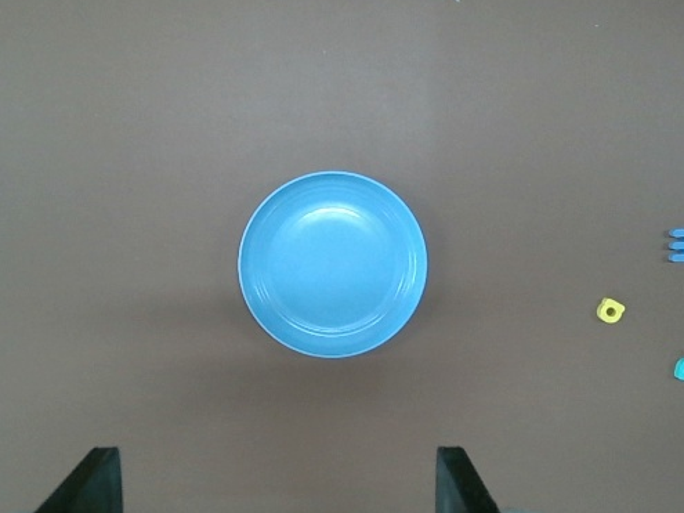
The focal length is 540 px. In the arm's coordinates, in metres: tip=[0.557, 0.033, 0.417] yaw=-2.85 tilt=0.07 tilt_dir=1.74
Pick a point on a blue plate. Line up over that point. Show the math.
Blue plate: at (332, 250)
Where the gripper would land: (307, 253)
Error right in the picture ~ 0.026 m
Error up in the picture ~ 0.003 m
Picture right, in the arm's axes = (cos(yaw), sin(yaw)) = (cos(-2.85), sin(-2.85)) = (-0.958, -0.287)
Picture up, in the arm's axes = (-sin(yaw), cos(yaw)) = (0.287, -0.958)
Move = error right * picture right + error up * picture up = 0.026 * (-0.958, -0.287) + 0.003 * (0.287, -0.958) = (-0.024, -0.010) m
Target = tip + move = (0.557, 0.033) + (-0.024, -0.010) = (0.533, 0.023) m
Distance to move = sqrt((-0.024)**2 + (-0.010)**2) = 0.026 m
Lined up to begin with (within 0.02 m)? 0.026 >= 0.02, so no
